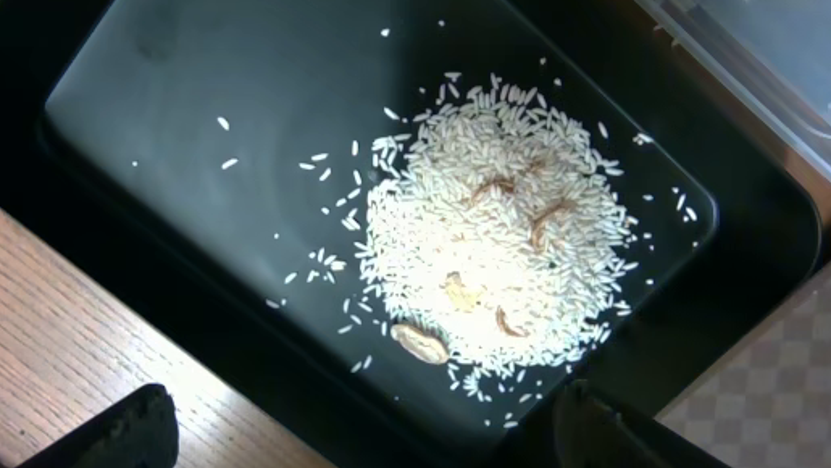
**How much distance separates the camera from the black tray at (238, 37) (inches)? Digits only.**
8.1

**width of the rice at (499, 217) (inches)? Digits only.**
4.8

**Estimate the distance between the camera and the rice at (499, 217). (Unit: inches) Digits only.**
8.4

